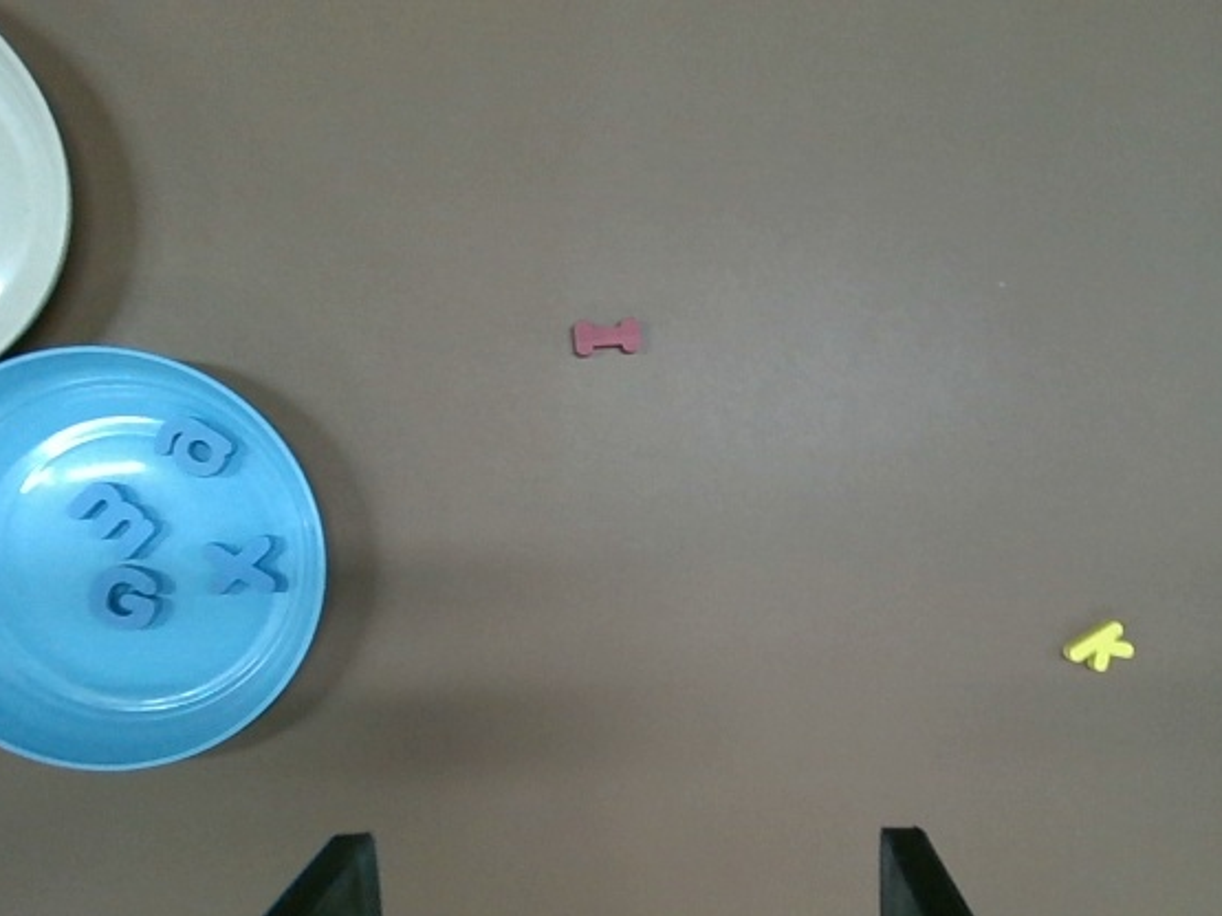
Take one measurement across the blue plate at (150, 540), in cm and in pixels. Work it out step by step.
Real span ≈ 19.1 cm
Edges: (151, 355), (151, 765)
Span in the image = 765 − 355 = 410 px
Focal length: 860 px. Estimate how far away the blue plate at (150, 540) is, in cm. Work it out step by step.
Distance from the camera = focal length × real span / span in the image = 860 × 19.1 / 410 = 40.1 cm
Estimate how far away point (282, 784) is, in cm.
43.0
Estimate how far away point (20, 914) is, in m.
0.423
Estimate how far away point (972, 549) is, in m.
0.457
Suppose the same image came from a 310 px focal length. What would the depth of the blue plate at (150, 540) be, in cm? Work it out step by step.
Distance from the camera = focal length × real span / span in the image = 310 × 19.1 / 410 = 14.4 cm
